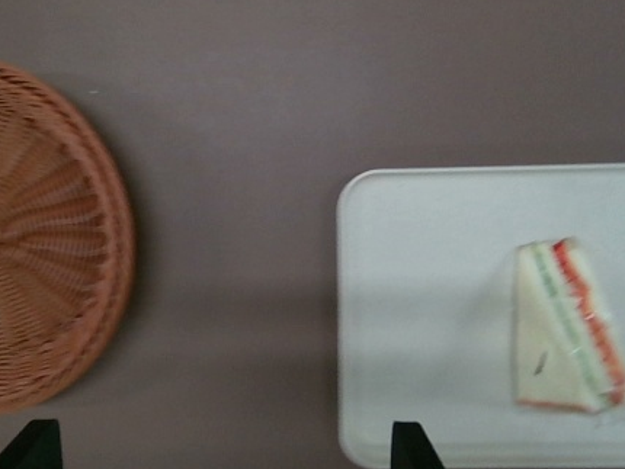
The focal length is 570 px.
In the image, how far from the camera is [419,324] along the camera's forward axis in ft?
1.63

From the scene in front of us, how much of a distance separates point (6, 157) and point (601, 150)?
0.50 m

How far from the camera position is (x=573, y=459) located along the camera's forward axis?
0.51 metres

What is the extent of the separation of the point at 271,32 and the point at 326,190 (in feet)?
0.46

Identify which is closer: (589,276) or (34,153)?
(34,153)

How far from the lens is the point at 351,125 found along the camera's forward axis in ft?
1.58

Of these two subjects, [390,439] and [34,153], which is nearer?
[34,153]

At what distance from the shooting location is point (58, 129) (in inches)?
17.98

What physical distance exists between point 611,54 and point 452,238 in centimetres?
19.7

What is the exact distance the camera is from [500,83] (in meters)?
0.48

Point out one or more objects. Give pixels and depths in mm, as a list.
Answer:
- tray (428, 312): 497 mm
- sandwich (566, 343): 482 mm

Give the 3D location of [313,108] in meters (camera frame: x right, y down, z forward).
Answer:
(0.000, -0.107, 0.480)

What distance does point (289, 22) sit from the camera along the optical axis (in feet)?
1.55

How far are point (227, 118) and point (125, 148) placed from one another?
92mm

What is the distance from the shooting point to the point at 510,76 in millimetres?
481

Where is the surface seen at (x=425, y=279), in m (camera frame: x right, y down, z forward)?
(0.096, 0.039, 0.494)

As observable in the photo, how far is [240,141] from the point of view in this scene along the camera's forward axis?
48.1cm
